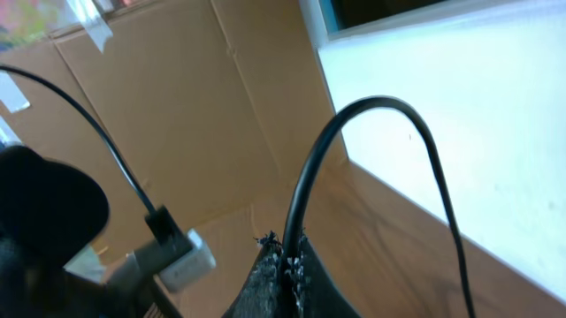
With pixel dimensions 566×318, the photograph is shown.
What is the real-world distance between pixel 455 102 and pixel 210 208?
2.366 feet

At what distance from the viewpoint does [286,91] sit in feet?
2.75

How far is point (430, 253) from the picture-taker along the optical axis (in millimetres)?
494

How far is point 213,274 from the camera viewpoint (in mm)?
650

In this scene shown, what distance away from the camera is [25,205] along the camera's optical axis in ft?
0.45

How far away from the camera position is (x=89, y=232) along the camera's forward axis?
0.15 m

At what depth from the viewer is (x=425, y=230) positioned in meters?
0.55

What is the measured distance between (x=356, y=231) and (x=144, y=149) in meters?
0.62

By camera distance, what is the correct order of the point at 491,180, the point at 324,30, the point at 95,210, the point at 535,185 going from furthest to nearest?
the point at 324,30 > the point at 491,180 > the point at 535,185 > the point at 95,210

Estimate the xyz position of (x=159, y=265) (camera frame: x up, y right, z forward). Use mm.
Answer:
(-82, -92, 218)

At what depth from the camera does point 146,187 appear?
2.793ft

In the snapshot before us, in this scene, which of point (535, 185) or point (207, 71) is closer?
point (535, 185)

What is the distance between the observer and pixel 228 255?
696mm

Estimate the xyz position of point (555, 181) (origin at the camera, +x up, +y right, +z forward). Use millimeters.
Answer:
(-26, 299, 308)

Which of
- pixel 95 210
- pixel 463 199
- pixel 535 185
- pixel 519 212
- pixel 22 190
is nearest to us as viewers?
pixel 22 190

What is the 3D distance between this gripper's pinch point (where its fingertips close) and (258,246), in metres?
0.62

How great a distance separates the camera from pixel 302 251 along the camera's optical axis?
0.08 meters

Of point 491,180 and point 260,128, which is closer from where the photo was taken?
point 491,180

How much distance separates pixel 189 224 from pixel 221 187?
0.16 metres

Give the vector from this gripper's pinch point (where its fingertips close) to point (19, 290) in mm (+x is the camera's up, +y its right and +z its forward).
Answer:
(-30, -127, 44)

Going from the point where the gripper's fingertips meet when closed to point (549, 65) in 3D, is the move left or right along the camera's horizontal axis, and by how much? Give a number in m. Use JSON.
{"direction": "right", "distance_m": 0.258}

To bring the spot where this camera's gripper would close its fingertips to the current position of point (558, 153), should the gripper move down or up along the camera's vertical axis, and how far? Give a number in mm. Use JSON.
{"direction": "up", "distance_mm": 40}

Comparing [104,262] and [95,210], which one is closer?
[95,210]

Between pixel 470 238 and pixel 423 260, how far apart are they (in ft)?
0.29

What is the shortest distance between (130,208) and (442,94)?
859mm

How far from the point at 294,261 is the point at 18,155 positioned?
0.16m

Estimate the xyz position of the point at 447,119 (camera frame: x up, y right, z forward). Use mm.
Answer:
(57, 251, 429)
